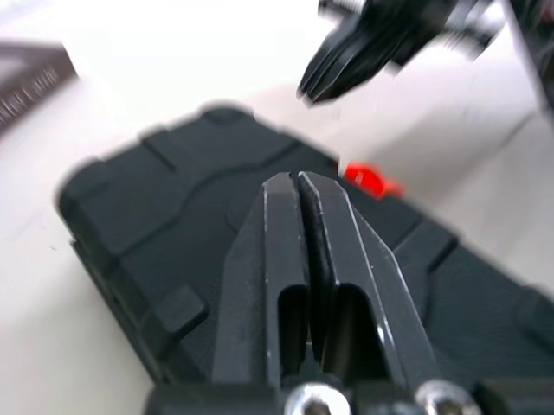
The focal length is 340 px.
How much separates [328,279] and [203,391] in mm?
27

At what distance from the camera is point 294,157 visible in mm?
191

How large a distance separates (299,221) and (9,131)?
0.37 meters

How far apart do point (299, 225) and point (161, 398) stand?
37 mm

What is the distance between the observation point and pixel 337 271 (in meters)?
0.06

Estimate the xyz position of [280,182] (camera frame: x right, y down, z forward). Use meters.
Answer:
(0.000, -0.005, 0.077)

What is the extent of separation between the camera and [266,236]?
0.208 feet

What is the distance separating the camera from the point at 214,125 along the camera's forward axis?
21.1 cm

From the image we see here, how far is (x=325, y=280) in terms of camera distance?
0.06 metres

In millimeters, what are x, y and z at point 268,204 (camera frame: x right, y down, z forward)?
(-2, -1, 69)

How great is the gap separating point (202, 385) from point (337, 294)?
27 mm

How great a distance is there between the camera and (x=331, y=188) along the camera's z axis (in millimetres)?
75

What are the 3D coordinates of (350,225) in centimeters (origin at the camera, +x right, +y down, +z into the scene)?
(1.4, 0.4, 6.6)

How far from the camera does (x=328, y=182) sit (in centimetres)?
7.8

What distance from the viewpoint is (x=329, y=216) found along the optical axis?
0.220 feet

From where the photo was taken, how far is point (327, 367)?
0.210ft

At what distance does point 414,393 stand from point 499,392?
13 millimetres

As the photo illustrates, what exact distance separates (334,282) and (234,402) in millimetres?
24
